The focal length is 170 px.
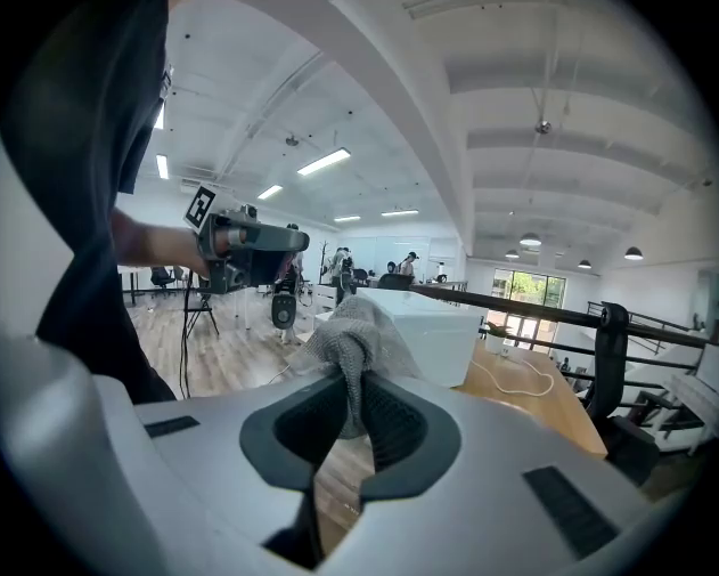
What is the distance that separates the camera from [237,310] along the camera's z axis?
307.6cm

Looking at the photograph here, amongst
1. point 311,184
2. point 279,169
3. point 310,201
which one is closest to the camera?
point 279,169

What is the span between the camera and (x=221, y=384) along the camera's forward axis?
45.24 inches

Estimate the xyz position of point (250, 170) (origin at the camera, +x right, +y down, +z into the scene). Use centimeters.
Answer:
(-303.7, -326.3, 374.2)

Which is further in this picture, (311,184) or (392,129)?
(311,184)

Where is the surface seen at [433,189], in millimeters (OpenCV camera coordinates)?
(2154, -2840, 4377)

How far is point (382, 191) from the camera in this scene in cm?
507.6

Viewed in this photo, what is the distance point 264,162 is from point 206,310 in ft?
12.710

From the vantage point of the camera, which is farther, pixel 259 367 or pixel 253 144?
pixel 253 144

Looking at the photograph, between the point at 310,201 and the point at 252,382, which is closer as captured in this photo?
the point at 252,382

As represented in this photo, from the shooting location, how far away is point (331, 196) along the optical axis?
5615 mm

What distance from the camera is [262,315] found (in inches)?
121.30

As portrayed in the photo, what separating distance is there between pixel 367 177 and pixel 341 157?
7.607ft

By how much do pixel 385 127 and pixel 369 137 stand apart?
0.419 meters

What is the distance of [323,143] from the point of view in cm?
287.6

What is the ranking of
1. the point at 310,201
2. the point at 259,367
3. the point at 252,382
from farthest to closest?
the point at 310,201
the point at 259,367
the point at 252,382

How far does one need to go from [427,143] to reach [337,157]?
1.703 metres

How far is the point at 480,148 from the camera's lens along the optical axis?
7.283 ft

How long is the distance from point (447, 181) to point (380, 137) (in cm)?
208.0

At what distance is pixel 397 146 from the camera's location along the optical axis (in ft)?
9.424

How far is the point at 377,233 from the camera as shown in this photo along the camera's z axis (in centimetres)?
588.9

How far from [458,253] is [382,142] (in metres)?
3.764

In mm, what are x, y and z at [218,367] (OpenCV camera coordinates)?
(-1410, 804, 1345)
